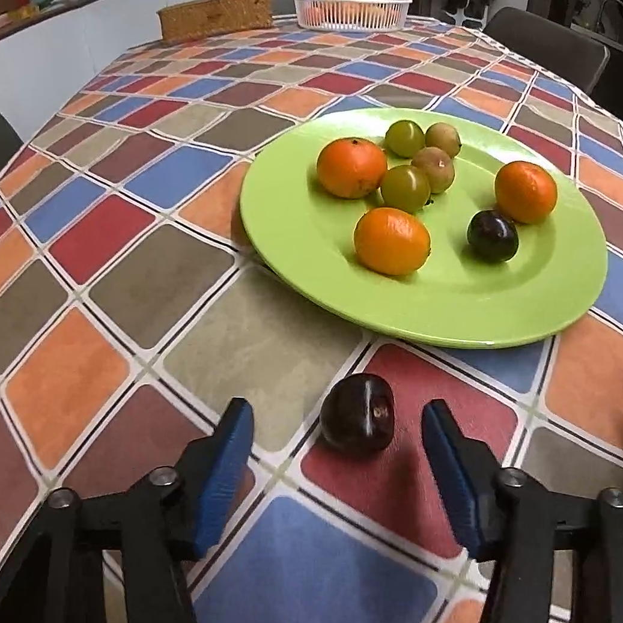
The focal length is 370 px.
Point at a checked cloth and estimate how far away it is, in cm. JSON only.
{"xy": [101, 289], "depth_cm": 17.7}
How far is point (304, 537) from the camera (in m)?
0.111
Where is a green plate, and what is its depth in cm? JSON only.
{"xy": [462, 313], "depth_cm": 14.9}
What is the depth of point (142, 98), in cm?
37.1
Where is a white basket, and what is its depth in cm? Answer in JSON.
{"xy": [351, 9], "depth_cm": 54.4}
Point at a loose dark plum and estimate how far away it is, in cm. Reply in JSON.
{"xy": [358, 413], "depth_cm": 11.8}
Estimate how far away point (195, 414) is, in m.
0.138
